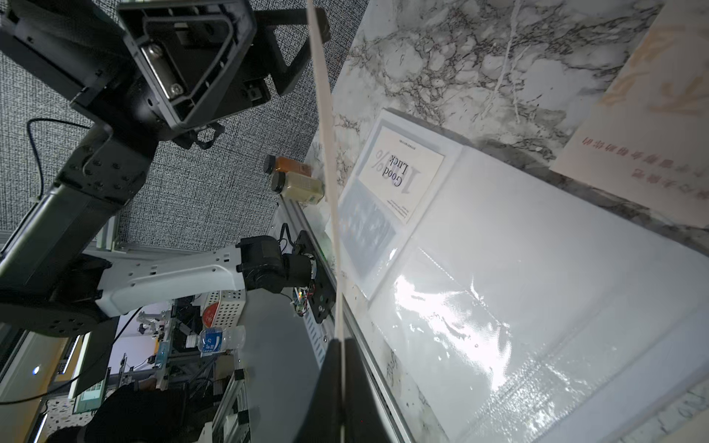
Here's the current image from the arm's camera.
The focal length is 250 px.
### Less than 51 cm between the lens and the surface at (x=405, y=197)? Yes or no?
Yes.

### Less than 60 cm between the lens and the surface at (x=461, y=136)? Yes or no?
Yes.

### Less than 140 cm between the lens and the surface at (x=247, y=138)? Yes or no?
Yes.

